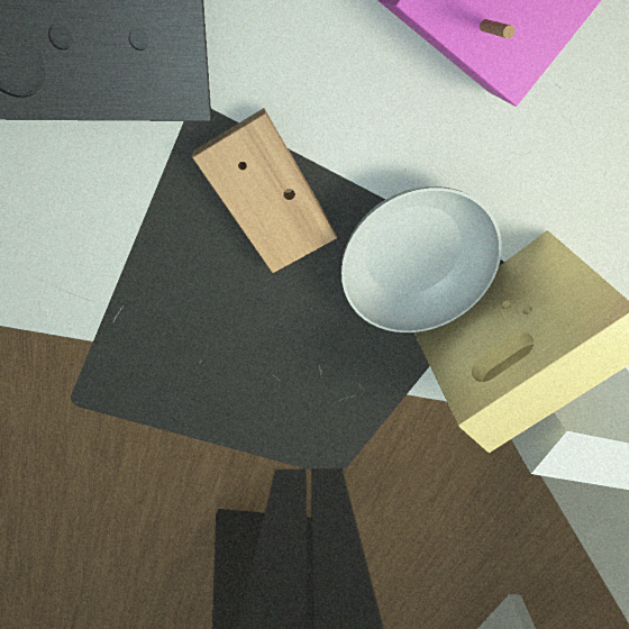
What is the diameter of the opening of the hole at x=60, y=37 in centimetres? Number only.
1.4
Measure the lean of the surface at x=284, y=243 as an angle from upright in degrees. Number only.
90
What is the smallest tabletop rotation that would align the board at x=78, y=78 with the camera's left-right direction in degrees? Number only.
2
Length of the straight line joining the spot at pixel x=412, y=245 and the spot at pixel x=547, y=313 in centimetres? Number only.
11.5
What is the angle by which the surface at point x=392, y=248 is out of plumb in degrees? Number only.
90
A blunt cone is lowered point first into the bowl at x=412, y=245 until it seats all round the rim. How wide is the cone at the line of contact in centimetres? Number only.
12.4
